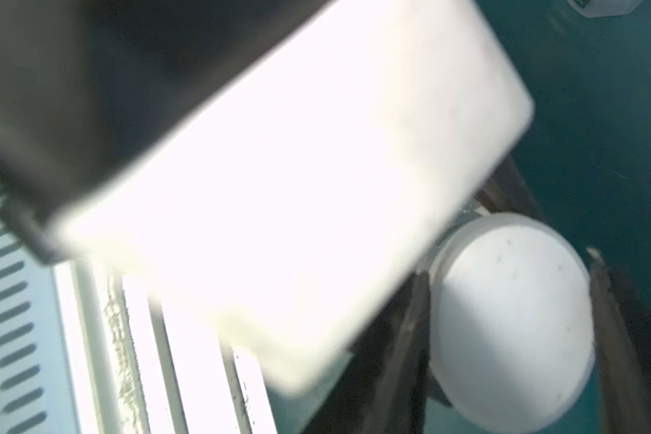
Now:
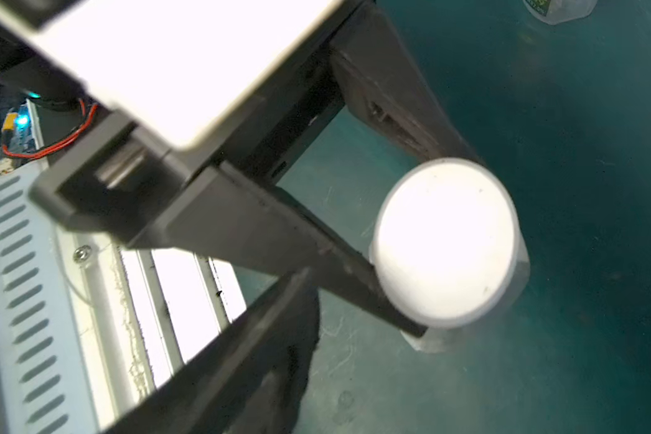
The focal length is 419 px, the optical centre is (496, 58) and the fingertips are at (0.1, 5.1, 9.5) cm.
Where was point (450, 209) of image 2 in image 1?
[531, 295]
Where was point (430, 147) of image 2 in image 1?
[490, 198]
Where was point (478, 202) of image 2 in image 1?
[558, 285]
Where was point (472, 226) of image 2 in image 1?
[550, 317]
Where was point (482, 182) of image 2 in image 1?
[560, 256]
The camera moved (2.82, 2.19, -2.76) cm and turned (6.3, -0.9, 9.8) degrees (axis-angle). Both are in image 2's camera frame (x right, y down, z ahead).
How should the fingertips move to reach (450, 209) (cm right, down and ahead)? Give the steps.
In image 1: (531, 295)
Lens distortion: small
With the camera's turn undone = (531, 295) rotated by (-6.3, 0.9, -9.8) degrees = (587, 350)
Shift in y = 350 − 209 = 141 px
Pixels from centre = 350 − 58 = 292 px
Depth = (focal length × move down − pixels from centre × move ahead) ÷ shift = (419 × 2.19 − 292 × (-2.76)) ÷ 141 = (917.61 − (-805.92)) ÷ 141 = 1723.53 ÷ 141 = 12.2 cm
Right of the camera ≈ -1.3 cm
Down from the camera ≈ 4.1 cm
Offset = (right, down, depth) − fingertips = (-1.3, 4.1, 12.2) − (0.1, 5.1, 9.5) = (-1.4, -1.0, 2.7) cm
Between the fingers? no
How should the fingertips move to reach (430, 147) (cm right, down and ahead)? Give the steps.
In image 1: (490, 198)
Lens distortion: small
With the camera's turn undone = (490, 198) rotated by (-6.3, 0.9, -9.8) degrees = (525, 250)
Shift in y = 250 − 147 = 103 px
Pixels from centre = 250 − 58 = 192 px
Depth = (focal length × move down − pixels from centre × move ahead) ÷ shift = (419 × 2.19 − 192 × (-2.76)) ÷ 103 = (917.61 − (-529.92)) ÷ 103 = 1447.53 ÷ 103 = 14.1 cm
Right of the camera ≈ -2.2 cm
Down from the camera ≈ 2.8 cm
Offset = (right, down, depth) − fingertips = (-2.2, 2.8, 14.1) − (0.1, 5.1, 9.5) = (-2.3, -2.3, 4.6) cm
Between the fingers? no
